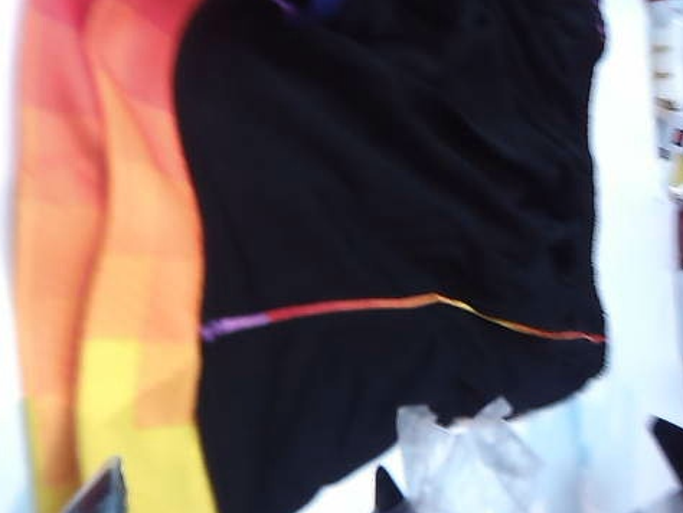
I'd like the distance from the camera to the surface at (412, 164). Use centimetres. Approximately 25.2 centimetres.
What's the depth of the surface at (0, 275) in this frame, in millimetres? That's 131 millimetres.
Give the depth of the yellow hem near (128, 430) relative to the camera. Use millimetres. Estimated at 150 millimetres.
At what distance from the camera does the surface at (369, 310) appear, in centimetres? I'd estimate 23.6 centimetres.
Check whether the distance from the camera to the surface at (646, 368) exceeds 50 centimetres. Yep
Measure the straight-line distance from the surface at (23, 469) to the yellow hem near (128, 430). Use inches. My estimate is 0.9 inches.
